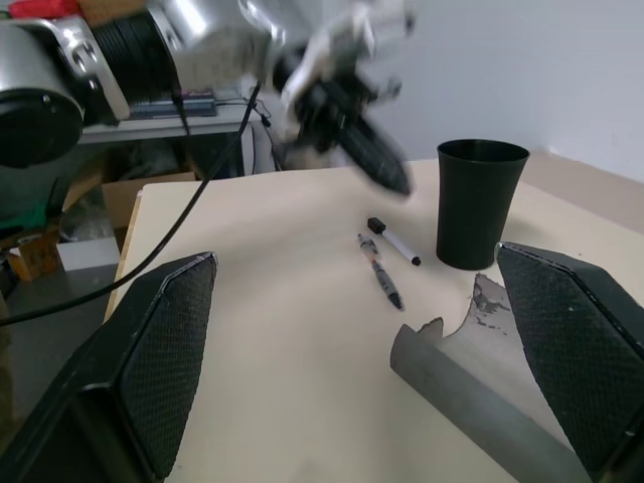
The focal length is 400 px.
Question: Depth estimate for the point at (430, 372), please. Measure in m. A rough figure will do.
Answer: 0.25m or so.

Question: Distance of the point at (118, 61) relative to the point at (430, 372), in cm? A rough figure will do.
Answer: roughly 29cm

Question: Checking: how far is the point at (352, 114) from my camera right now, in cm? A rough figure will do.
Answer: Its depth is about 28cm.

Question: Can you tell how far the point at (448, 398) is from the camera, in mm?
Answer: Estimated at 241mm.

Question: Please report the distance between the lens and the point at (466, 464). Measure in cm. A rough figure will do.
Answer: I'd estimate 22cm.

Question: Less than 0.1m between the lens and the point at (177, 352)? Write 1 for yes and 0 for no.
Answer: 1

